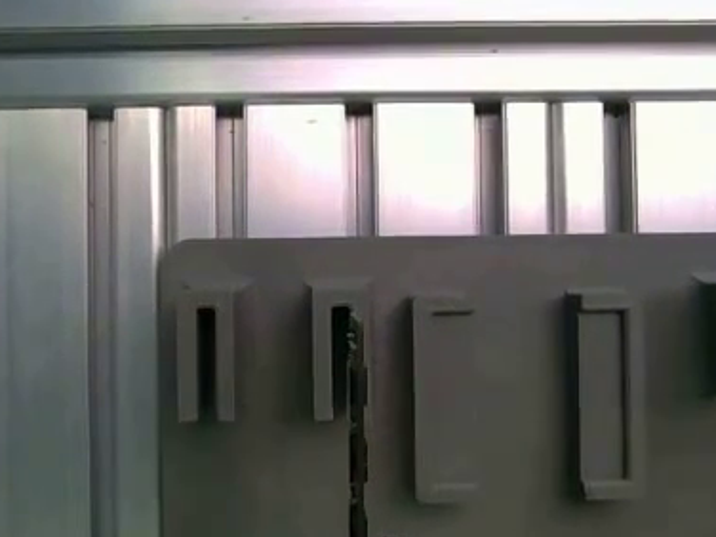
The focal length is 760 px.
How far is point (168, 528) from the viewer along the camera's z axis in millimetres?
222

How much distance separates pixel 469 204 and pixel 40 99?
0.446 feet

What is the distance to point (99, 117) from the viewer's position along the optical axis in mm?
229

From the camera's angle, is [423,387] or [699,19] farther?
[699,19]

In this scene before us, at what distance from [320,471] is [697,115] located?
0.16 metres

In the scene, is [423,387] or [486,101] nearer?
[423,387]

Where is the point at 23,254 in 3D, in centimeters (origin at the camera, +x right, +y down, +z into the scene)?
(-10.3, -0.4, 22.4)

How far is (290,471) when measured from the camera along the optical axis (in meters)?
0.22

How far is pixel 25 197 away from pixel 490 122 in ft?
0.48

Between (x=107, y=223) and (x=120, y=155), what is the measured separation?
0.071 ft

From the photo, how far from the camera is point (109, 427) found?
22.6cm

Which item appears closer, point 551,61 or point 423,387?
point 423,387

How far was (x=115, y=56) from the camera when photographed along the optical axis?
22.8 cm

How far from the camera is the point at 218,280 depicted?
0.22 metres

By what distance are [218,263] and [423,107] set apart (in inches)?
3.12

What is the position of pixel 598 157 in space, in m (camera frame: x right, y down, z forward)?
(0.074, -0.035, 0.238)

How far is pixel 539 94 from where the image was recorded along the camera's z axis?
0.779 feet

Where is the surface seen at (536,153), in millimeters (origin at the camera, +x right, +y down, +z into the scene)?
(55, -36, 237)

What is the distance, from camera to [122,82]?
227 mm

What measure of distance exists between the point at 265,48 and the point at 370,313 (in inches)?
3.47

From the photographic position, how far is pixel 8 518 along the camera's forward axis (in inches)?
8.78
